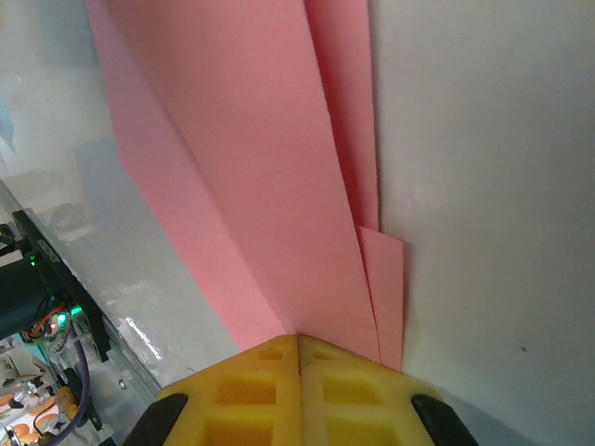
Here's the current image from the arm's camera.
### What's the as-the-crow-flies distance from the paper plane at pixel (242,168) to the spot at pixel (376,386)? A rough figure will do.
2 in

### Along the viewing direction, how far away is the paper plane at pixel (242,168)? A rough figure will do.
Roughly 3 in.

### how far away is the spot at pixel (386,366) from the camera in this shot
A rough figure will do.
I'd say 3 in.

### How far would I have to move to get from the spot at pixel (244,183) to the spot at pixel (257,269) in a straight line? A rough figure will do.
About 1 in apart.

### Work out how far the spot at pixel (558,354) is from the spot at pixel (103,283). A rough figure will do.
roughly 10 in

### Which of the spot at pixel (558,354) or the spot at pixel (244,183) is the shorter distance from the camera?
The spot at pixel (558,354) is closer to the camera.

